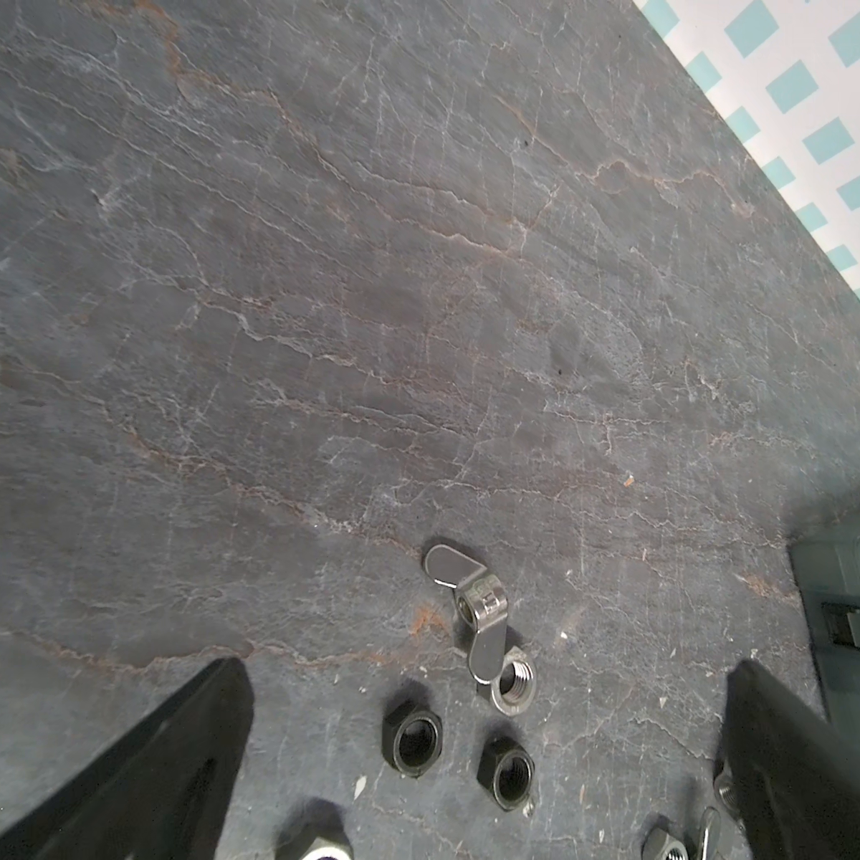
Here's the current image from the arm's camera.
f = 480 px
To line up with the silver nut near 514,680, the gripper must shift right.
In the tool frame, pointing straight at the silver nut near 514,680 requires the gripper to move down.
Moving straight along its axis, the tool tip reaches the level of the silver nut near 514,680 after 8.4 centimeters.
